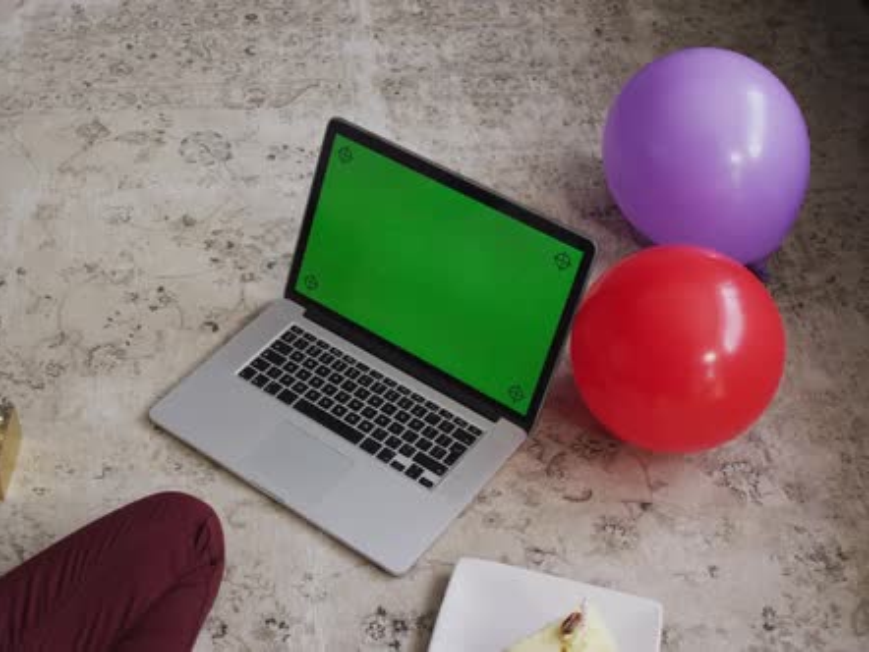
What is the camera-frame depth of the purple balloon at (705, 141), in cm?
186.1
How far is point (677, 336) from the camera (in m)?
1.632
